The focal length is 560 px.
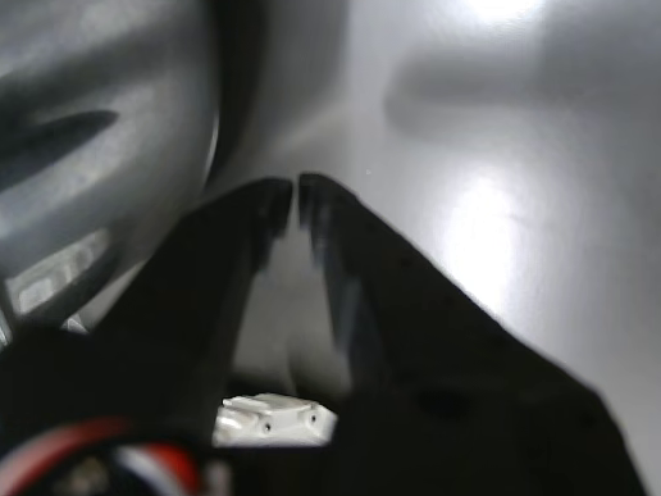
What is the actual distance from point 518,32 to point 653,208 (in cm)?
5.2

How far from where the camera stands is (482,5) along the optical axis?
0.112 metres

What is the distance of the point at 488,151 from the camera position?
0.436 feet

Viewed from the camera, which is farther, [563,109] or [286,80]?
[286,80]

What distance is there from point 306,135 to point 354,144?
17 millimetres

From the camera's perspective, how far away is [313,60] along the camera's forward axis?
0.486 feet

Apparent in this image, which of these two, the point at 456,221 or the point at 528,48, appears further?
the point at 456,221

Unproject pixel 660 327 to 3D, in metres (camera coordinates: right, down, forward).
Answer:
(0.090, 0.022, 0.126)

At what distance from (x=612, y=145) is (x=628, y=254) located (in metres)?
0.029

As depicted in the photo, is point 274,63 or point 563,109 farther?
point 274,63

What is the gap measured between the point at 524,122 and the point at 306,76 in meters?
0.064

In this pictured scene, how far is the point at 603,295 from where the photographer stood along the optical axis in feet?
0.437

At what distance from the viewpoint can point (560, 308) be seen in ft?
0.473

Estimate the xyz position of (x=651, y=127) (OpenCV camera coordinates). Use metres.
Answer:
(0.072, -0.026, 0.103)

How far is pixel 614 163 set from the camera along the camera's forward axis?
0.114m

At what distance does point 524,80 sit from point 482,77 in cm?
1.1

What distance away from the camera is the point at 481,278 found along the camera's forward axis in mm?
156

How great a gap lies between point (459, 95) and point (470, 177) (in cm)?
2.2

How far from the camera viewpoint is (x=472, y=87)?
0.413ft

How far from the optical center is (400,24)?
12.7 cm

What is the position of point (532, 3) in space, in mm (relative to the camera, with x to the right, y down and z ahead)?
(44, -53, 105)
